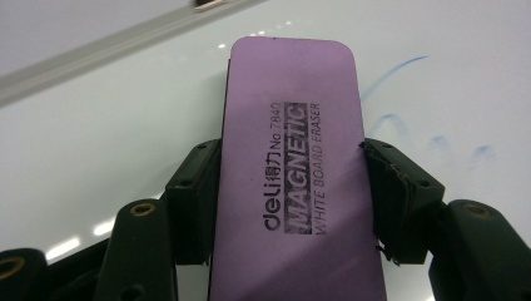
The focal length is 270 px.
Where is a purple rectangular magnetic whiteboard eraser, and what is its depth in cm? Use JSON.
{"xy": [296, 253], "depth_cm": 7.5}
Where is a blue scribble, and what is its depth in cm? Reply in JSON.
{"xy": [377, 84], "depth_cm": 14.0}
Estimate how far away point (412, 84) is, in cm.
14.1
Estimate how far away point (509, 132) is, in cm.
13.2
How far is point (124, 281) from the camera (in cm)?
4.4
